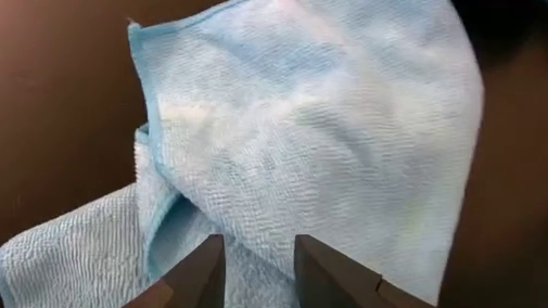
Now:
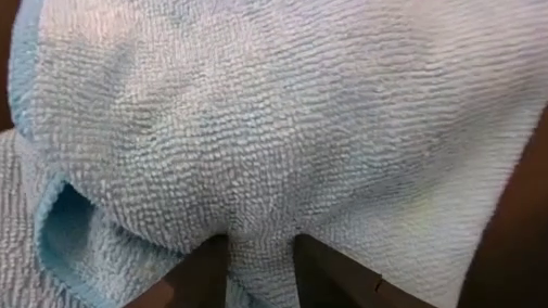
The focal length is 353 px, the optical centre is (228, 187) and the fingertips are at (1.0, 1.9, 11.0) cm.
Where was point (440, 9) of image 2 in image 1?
[393, 92]
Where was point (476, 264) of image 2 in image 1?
[447, 266]
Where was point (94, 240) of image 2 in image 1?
[181, 252]
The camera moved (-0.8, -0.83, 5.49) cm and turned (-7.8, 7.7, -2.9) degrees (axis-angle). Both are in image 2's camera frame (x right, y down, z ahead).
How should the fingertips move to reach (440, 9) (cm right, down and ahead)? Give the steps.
Match in image 1: (393, 92)
Lens distortion: small
Without the rotation = (393, 92) rotated by (7.8, -7.7, 2.9) degrees = (350, 52)
Shift in x = 350 - 440 = -90 px
Pixels from centre = 350 - 228 = 122 px
Depth = (focal length × move right - pixels from centre × move ahead) / shift = (353 × (-0.8) - 122 × 5.49) / (-90) = (-282.4 - 669.78) / (-90) = -952.18 / (-90) = 10.6 cm
Right of the camera ≈ 6.4 cm
Down from the camera ≈ -5.5 cm
From the fingertips = (right, down, depth) - fingertips = (6.4, -5.5, 10.6) - (1.0, 1.9, 11.0) = (5.4, -7.4, -0.4) cm
Would closing now pinch that exact spot? no
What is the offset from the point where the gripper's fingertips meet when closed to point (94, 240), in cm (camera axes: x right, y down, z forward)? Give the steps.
Match in image 1: (181, 252)
Lens distortion: small
Without the rotation = (181, 252) rotated by (7.8, -7.7, 2.9) degrees = (131, 201)
Shift in y = 201 - 240 = -39 px
Pixels from centre = 201 - 187 = 14 px
Depth = (focal length × move down - pixels from centre × move ahead) / shift = (353 × (-0.83) - 14 × 5.49) / (-39) = (-292.99 - 76.86) / (-39) = -369.85 / (-39) = 9.5 cm
Right of the camera = (x - centre x) × depth / focal length = (94 - 228) × 9.5 / 353 = -3.6 cm
Down from the camera = (y - centre y) × depth / focal length = (240 - 187) × 9.5 / 353 = 1.4 cm
From the fingertips = (right, down, depth) - fingertips = (-3.6, 1.4, 9.5) - (1.0, 1.9, 11.0) = (-4.6, -0.5, -1.5) cm
Would closing now pinch that exact spot? maybe
